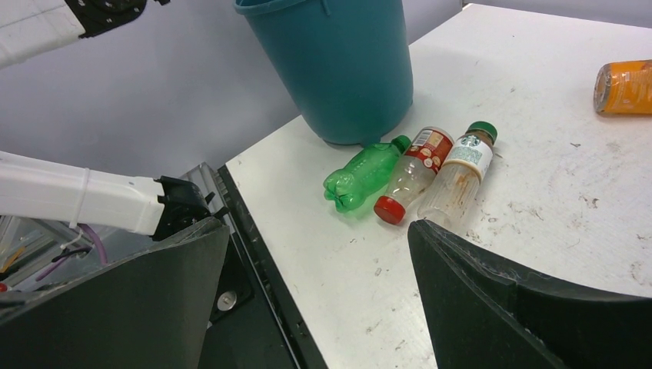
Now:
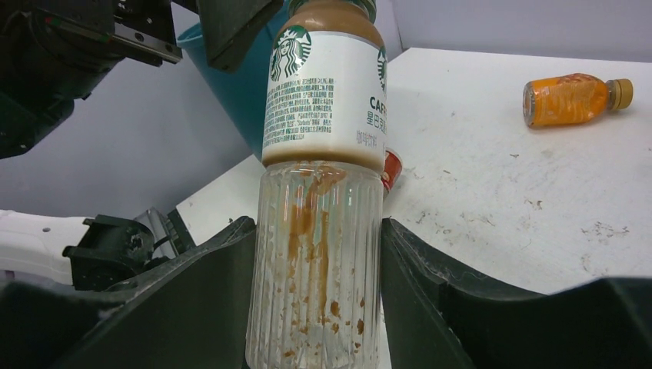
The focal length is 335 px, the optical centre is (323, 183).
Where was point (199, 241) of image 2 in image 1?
[247, 200]
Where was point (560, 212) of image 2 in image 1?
[617, 214]
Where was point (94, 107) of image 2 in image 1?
[152, 66]
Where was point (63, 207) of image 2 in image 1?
[126, 160]
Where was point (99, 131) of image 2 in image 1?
[156, 90]
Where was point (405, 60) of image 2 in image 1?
[465, 19]
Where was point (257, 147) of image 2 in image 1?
[307, 115]
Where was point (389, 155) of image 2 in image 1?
[441, 135]
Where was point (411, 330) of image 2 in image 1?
on the gripper
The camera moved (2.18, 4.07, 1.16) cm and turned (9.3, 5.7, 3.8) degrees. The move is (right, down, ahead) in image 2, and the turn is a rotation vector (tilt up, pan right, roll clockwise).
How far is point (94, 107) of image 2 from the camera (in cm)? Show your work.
Match in image 1: (152, 66)
Lens distortion: small
With the camera's turn undone = (152, 66) rotated by (-9.3, -5.7, -3.8) degrees = (110, 132)
Parallax in y = 132 - 107 = 25 px
Pixels from centre = 132 - 183 = -51 px
Depth = (focal length * move down - pixels from centre * move ahead) / parallax = (335 * 4.07 - (-51) * 1.16) / 25 = (1363.45 - (-59.16)) / 25 = 1422.61 / 25 = 56.9 cm
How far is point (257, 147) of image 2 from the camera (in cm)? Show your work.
Match in image 1: (307, 115)
Lens distortion: small
With the camera's turn undone = (307, 115) rotated by (-9.3, -5.7, -3.8) degrees = (271, 172)
Parallax in y = 172 - 147 = 25 px
Pixels from centre = 172 - 183 = -11 px
Depth = (focal length * move down - pixels from centre * move ahead) / parallax = (335 * 4.07 - (-11) * 1.16) / 25 = (1363.45 - (-12.76)) / 25 = 1376.21 / 25 = 55.0 cm
